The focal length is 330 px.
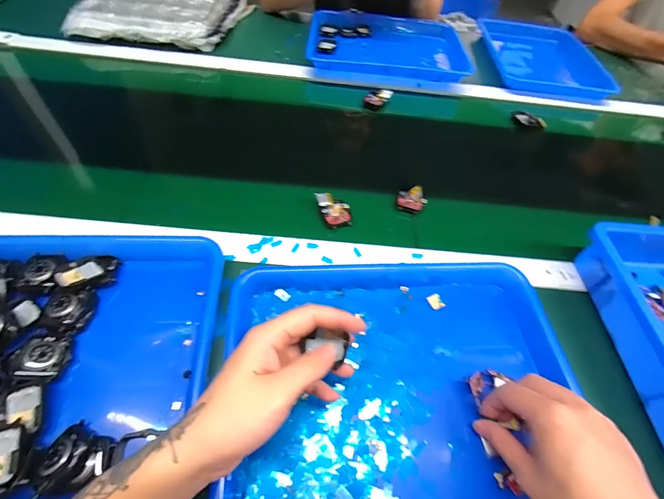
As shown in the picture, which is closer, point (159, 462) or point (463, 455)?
point (159, 462)

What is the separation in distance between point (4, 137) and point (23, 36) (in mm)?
223

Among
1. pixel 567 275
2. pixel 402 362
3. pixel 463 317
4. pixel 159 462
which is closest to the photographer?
pixel 159 462

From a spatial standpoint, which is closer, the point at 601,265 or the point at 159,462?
the point at 159,462

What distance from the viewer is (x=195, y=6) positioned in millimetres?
649

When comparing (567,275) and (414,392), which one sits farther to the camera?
(567,275)

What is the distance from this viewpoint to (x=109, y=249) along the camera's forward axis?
1.225ft

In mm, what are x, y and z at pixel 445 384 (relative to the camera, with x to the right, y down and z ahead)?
(113, 135, 327)

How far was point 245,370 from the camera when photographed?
0.697 ft

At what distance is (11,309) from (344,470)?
0.345 m

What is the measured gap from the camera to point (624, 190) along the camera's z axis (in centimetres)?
109.3

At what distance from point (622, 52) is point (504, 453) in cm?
101.9

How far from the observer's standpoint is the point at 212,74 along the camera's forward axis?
0.701m

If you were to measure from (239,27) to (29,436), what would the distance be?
0.789m

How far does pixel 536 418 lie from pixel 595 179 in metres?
1.230

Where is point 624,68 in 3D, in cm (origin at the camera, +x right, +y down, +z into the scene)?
(70.1, -43.5, 78.6)

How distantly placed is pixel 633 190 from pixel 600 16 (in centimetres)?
57.1

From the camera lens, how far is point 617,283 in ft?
1.169

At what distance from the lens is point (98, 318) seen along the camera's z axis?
1.097 ft

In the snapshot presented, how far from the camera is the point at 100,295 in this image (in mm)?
343

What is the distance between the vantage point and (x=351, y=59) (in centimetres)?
65.3

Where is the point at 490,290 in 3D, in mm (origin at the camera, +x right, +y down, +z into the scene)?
(182, 47, 376)

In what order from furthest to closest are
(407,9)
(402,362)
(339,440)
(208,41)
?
1. (407,9)
2. (208,41)
3. (402,362)
4. (339,440)
